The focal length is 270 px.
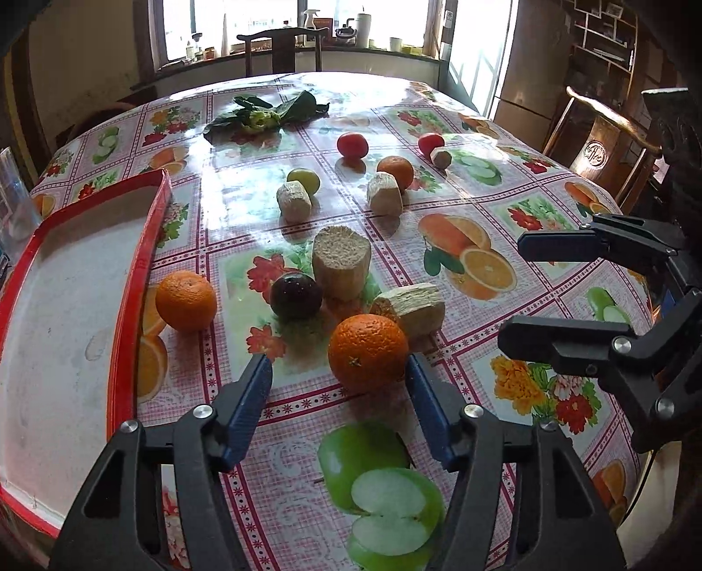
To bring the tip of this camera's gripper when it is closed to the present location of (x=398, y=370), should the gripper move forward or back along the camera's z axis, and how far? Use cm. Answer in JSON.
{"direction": "back", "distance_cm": 1.8}

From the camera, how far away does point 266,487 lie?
0.094 metres

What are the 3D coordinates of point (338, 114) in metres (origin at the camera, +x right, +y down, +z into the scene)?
(0.003, -0.254, 0.339)

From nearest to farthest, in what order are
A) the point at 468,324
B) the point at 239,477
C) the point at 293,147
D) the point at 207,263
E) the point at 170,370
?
the point at 239,477
the point at 170,370
the point at 468,324
the point at 207,263
the point at 293,147

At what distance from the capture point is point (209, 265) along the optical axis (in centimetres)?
17.1

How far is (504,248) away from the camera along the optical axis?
0.196m

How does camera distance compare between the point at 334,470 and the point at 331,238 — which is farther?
the point at 331,238

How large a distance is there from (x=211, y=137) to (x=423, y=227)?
30.3cm

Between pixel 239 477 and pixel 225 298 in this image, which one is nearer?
pixel 239 477

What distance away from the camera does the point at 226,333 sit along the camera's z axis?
0.141 metres

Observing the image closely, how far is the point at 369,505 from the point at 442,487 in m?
0.036

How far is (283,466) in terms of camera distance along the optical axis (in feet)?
0.333

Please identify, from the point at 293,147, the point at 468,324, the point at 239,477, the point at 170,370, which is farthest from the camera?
the point at 293,147

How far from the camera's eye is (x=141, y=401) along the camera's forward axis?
0.360 feet

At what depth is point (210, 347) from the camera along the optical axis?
0.443ft

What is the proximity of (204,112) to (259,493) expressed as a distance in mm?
471

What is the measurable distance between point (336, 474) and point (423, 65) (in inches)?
77.01

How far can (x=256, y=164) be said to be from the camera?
255mm

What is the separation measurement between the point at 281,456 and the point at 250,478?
0.019m

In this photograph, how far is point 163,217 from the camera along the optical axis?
20.3cm

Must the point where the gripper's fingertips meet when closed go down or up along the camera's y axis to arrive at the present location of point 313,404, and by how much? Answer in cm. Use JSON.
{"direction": "down", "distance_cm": 2.1}

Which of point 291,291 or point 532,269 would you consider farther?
point 532,269

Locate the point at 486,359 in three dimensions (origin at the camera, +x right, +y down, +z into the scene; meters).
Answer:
(0.087, 0.041, 0.137)

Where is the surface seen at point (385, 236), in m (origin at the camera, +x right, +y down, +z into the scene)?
(0.036, -0.038, 0.195)

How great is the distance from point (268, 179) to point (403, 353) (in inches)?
8.02

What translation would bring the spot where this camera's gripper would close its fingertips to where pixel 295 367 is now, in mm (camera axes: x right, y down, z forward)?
(-21, 5, 1)

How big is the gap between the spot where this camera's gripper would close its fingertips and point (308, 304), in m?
0.032
